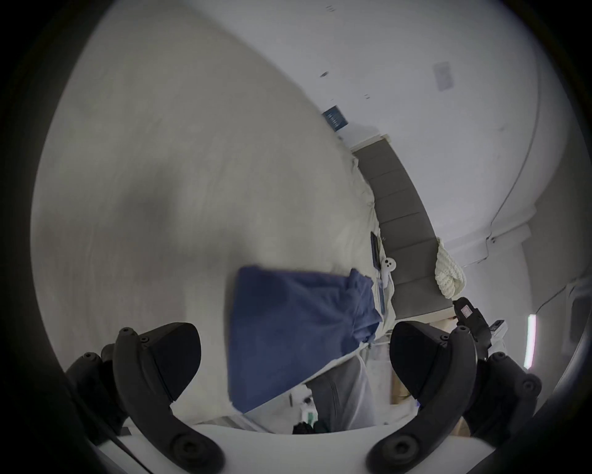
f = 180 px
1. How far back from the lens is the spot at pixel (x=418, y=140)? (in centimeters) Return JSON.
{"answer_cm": 107.8}
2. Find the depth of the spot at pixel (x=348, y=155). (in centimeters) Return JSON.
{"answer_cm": 94.5}
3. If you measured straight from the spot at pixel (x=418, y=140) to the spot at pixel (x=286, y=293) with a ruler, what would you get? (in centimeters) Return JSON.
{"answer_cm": 160.7}
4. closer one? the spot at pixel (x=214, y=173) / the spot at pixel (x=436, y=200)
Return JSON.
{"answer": "spot at pixel (x=214, y=173)"}
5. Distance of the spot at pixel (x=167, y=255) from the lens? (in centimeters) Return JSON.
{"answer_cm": 11.5}
